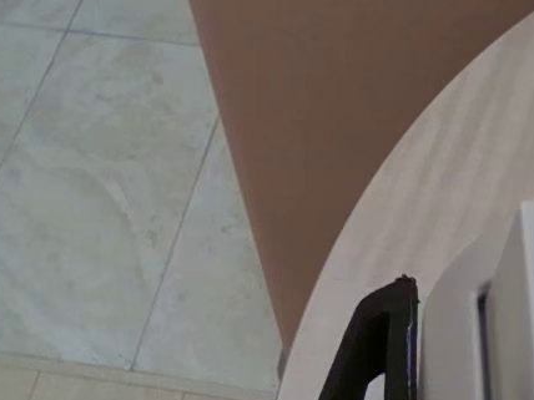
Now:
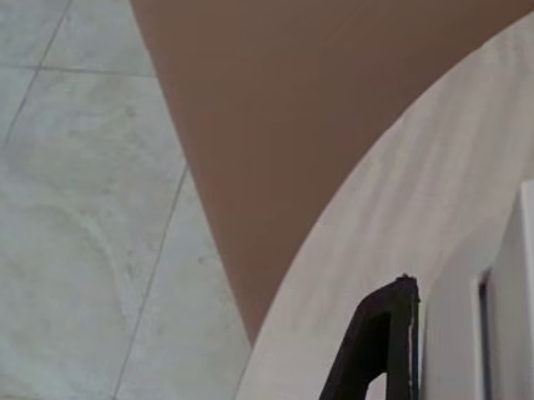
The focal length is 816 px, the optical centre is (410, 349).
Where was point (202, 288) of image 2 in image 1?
[224, 257]
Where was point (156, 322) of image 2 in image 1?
[177, 288]
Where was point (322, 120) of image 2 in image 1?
[361, 85]
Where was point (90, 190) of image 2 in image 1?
[115, 155]
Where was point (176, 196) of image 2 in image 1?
[200, 164]
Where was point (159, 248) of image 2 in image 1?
[182, 215]
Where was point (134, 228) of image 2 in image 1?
[157, 195]
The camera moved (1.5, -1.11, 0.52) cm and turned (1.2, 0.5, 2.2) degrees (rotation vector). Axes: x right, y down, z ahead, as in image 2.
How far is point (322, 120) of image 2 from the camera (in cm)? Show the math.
In image 1: (361, 85)
Lens distortion: small
Corrected for the turn = (361, 85) rotated by (-1.2, -0.5, -2.2) degrees = (344, 106)
Disparity in x = 344 - 322 = 22 px
Pixels from centre = 344 - 410 = -66 px
Depth = (focal length · move right - pixels from centre · move ahead) / disparity = (816 · 1.5 - (-66) · 0.52) / 22 = (1224 - (-34.32)) / 22 = 1258.32 / 22 = 57.2 cm
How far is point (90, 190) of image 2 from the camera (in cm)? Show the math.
In image 1: (115, 155)
Lens distortion: small
Corrected for the turn = (115, 155) rotated by (-1.2, -0.5, -2.2) degrees = (101, 184)
Disparity in x = 101 - 90 = 11 px
Pixels from centre = 101 - 410 = -309 px
Depth = (focal length · move right - pixels from centre · move ahead) / disparity = (816 · 1.5 - (-309) · 0.52) / 11 = (1224 - (-160.68)) / 11 = 1384.68 / 11 = 125.9 cm
